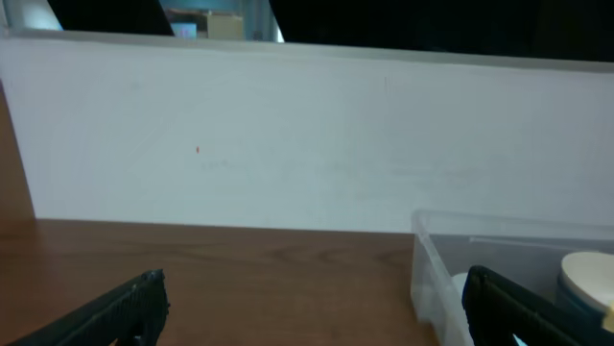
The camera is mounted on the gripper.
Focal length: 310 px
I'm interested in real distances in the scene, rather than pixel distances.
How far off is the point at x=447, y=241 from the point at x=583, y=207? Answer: approx. 43.4 centimetres
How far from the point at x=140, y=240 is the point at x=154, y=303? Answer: approx. 59.8 centimetres
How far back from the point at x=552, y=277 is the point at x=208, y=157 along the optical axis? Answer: approx. 13.6 centimetres
